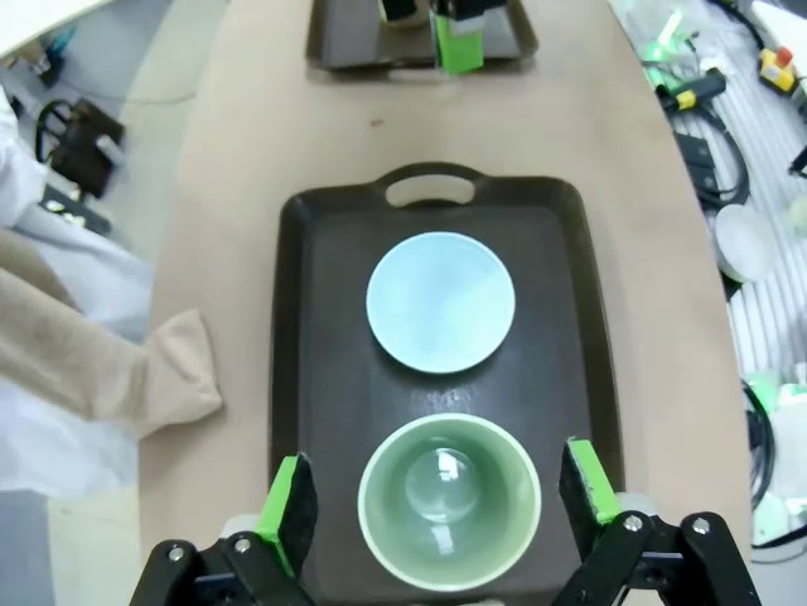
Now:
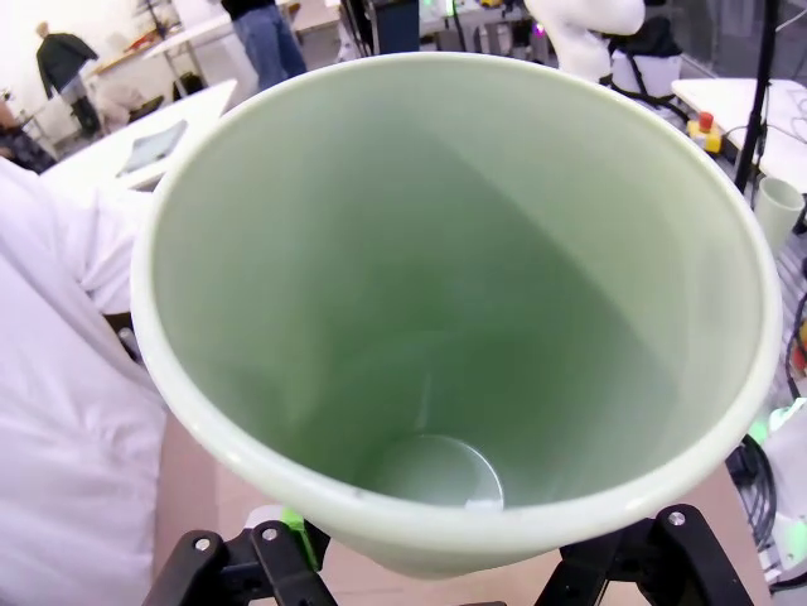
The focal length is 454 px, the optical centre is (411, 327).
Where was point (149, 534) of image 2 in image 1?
[136, 427]
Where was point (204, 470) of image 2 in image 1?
[202, 352]
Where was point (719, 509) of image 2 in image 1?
[733, 486]
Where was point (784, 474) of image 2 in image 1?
[781, 451]
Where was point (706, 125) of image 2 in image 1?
[783, 61]
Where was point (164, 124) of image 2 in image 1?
out of view
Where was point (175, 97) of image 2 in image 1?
out of view
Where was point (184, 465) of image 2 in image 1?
[177, 344]
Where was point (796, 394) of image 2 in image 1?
out of view
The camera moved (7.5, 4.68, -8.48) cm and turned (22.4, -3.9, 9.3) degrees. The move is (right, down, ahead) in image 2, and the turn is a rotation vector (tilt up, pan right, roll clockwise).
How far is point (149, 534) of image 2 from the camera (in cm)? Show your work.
Same point in image 1: (136, 427)
Lens distortion: too large to triangulate
Estimated depth ≈ 40.0 cm
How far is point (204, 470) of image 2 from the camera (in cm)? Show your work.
Same point in image 1: (202, 352)
Lens distortion: too large to triangulate
Estimated depth ≈ 44.7 cm
